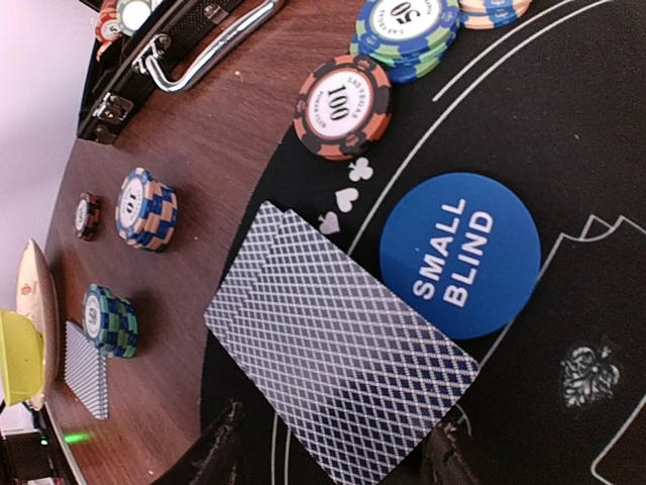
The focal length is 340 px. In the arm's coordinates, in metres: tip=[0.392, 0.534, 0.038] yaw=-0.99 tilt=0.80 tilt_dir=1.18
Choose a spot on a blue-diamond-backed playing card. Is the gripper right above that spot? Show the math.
Blue-diamond-backed playing card: pixel (359, 376)
Spot straight below the gripper: (357, 410)
Gap right in the picture ≈ 0.004 m
Gap up in the picture ≈ 0.014 m
Picture right, in the arm's axes = (cos(yaw), sin(yaw)) = (cos(-0.99), sin(-0.99)) = (0.549, -0.836)
Picture up, in the arm's axes = (-sin(yaw), cos(yaw)) = (0.836, 0.549)
Move = gap right · picture right + gap up · picture up = 0.004 · (0.549, -0.836) + 0.014 · (0.836, 0.549) = (0.014, 0.004) m
Target = tip + move = (0.392, 0.534) + (0.014, 0.004) = (0.406, 0.538) m
Distance to move = √(0.014² + 0.004²) = 0.015 m
Lined up (within 0.02 m)? 0.015 < 0.02, so yes
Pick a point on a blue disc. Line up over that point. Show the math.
Blue disc: pixel (460, 248)
Spot straight below the gripper: (357, 410)
Gap right in the picture ≈ 0.037 m
Gap up in the picture ≈ 0.051 m
Picture right, in the arm's axes = (cos(yaw), sin(yaw)) = (cos(-0.99), sin(-0.99)) = (0.549, -0.836)
Picture up, in the arm's axes = (-sin(yaw), cos(yaw)) = (0.836, 0.549)
Move = gap right · picture right + gap up · picture up = 0.037 · (0.549, -0.836) + 0.051 · (0.836, 0.549) = (0.063, -0.003) m
Target = tip + move = (0.392, 0.534) + (0.063, -0.003) = (0.455, 0.531) m
Distance to move = √(0.063² + (-0.003)²) = 0.063 m
Lined up already (within 0.02 m)? 0.063 ≥ 0.02, so no
